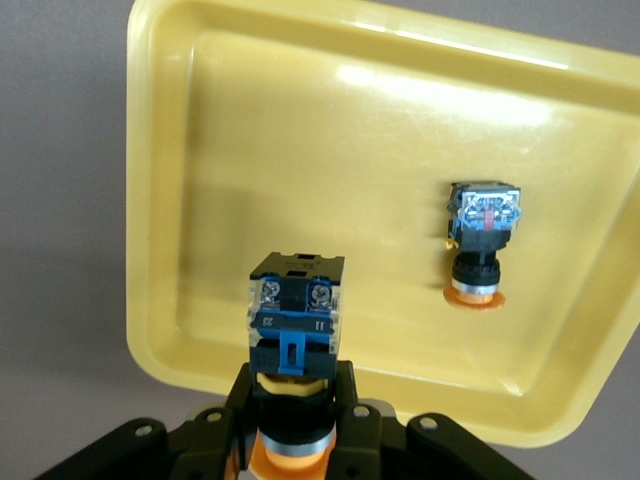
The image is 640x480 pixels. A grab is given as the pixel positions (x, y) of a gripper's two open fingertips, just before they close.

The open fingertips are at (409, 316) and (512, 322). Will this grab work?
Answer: No

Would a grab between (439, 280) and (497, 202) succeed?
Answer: No

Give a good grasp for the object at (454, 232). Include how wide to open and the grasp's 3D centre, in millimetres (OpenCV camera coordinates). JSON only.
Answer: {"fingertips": [[423, 240], [515, 238]], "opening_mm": 58, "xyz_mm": [94, -2, 248]}

